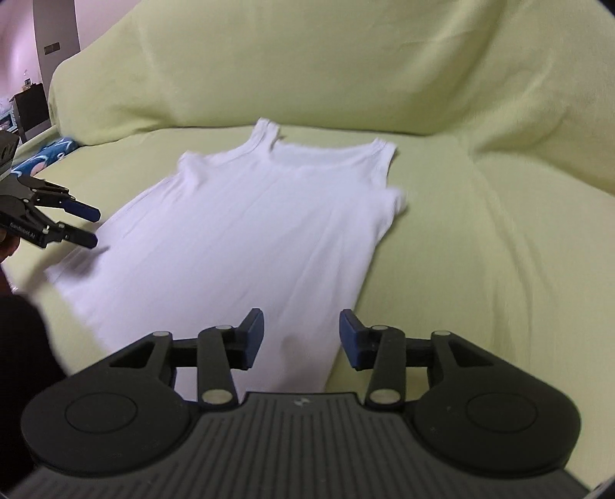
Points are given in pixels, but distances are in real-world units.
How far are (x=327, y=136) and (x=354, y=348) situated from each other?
535mm

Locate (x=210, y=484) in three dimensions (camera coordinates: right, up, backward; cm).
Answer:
(-1.4, -3.8, -3.3)

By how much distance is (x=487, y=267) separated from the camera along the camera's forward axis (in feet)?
0.776

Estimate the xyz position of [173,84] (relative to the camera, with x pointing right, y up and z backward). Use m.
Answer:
(-0.350, 0.450, -0.649)

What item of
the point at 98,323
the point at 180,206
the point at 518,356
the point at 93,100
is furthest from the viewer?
the point at 93,100

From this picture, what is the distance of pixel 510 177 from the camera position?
1.271 feet

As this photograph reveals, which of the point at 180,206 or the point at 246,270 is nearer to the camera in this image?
the point at 246,270

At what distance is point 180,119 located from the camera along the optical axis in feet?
2.364

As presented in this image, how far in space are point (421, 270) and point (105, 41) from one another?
1.156 m

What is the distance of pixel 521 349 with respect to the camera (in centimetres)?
16.5

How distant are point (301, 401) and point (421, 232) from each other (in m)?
0.269

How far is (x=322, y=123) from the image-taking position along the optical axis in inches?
23.24

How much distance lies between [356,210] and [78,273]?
34.2cm

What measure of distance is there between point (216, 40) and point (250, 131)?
253 mm

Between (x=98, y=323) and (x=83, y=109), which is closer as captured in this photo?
(x=98, y=323)

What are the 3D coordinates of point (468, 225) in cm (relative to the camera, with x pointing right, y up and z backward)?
(19.3, 2.4, -29.1)

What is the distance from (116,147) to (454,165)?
91.6 centimetres

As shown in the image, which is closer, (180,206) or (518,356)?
(518,356)

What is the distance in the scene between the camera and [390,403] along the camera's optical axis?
0.055 metres

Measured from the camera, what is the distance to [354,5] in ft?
1.272

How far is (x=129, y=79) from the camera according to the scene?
704 millimetres

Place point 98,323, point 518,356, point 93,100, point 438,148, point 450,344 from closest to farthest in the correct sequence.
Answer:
1. point 450,344
2. point 518,356
3. point 98,323
4. point 438,148
5. point 93,100

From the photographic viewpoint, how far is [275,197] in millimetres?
351
